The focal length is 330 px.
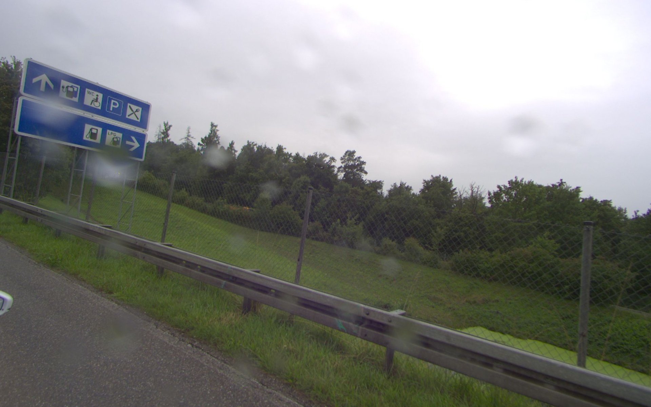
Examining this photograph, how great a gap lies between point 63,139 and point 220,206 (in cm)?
5142

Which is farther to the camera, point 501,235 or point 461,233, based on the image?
point 461,233

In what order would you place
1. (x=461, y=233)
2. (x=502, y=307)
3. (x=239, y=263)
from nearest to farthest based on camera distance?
(x=502, y=307)
(x=239, y=263)
(x=461, y=233)

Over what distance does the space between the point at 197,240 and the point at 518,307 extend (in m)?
37.8

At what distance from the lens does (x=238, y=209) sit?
59.6 m

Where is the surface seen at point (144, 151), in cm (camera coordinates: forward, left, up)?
(1519, 827, 267)

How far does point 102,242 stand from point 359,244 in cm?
4124

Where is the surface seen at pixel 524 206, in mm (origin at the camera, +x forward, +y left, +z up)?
(54214, -31973, 942)

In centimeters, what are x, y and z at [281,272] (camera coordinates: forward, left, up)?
(3466, 475, -596)

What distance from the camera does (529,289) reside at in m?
34.1

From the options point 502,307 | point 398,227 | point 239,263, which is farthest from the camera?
point 398,227

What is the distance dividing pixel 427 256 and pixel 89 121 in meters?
36.2

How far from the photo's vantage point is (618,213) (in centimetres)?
5751

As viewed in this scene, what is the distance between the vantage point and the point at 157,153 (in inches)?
605

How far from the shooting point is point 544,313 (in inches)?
1202

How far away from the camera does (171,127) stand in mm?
15499

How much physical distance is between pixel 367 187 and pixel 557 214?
34.1 meters

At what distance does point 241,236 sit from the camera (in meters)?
50.3

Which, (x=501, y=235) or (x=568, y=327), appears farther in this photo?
(x=501, y=235)

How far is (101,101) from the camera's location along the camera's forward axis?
44.3 feet

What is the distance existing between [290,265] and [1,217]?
98.9ft

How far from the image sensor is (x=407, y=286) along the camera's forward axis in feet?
122
